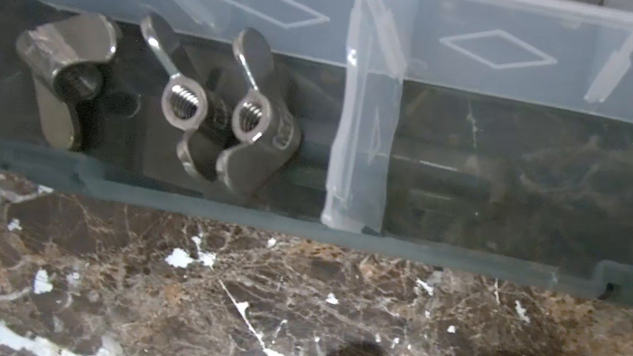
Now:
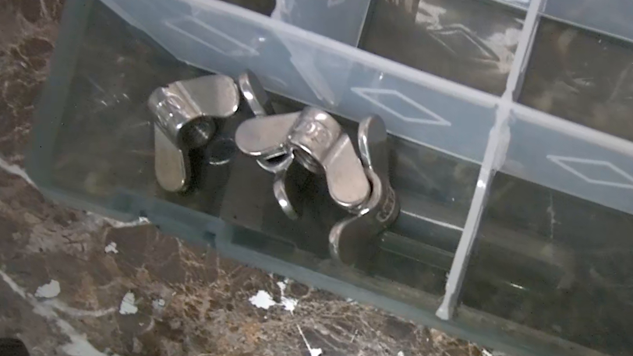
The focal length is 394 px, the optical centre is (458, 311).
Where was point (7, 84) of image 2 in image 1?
out of view
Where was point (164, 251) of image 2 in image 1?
[70, 221]
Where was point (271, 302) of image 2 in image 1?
[188, 260]
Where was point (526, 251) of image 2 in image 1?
[449, 166]
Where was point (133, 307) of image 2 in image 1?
[47, 285]
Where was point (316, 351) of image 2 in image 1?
[243, 305]
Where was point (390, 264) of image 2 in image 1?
[306, 201]
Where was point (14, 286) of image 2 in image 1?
out of view
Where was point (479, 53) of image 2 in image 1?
out of view
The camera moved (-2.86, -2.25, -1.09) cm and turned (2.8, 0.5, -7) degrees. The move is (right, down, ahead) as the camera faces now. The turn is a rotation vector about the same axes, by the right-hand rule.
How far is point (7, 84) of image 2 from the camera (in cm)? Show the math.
In image 1: out of view, so can't triangulate
Estimated depth ≈ 18.1 cm
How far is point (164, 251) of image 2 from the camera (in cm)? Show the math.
In image 1: (70, 221)
Lens distortion: small
With the camera's turn undone = (70, 221) rotated by (-2.8, -0.5, 7) degrees = (81, 194)
Disparity in x = 81 - 164 = -83 px
Pixels from centre = 81 - 458 = -377 px
Depth = (focal length × move right - pixels from centre × move ahead) / disparity = (394 × (-2.86) - (-377) × (-1.09)) / (-83) = (-1126.84 - 410.93) / (-83) = -1537.77 / (-83) = 18.5 cm
